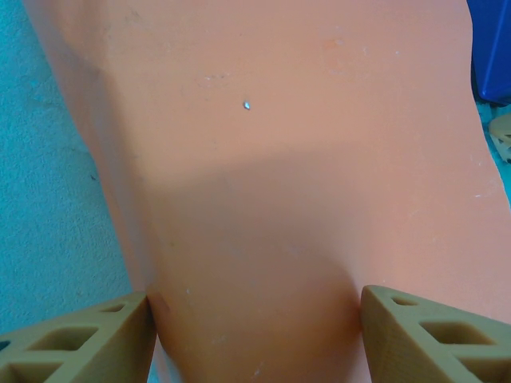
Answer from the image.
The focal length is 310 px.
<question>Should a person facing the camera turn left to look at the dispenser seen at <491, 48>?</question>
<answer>Yes</answer>
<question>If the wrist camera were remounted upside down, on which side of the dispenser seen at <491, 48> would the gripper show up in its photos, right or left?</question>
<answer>Right</answer>
